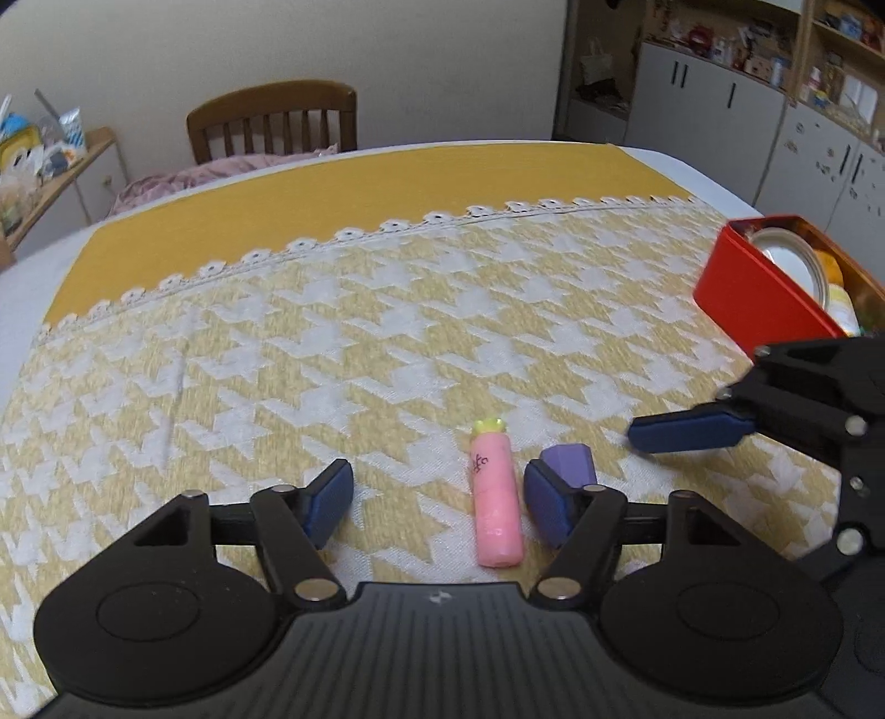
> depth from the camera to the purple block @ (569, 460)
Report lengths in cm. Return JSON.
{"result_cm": 15.1}
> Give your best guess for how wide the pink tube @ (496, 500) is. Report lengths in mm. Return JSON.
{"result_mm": 16}
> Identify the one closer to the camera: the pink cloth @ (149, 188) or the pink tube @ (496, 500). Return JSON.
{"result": "pink tube"}
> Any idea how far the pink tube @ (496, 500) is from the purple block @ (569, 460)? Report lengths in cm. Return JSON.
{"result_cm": 3.3}
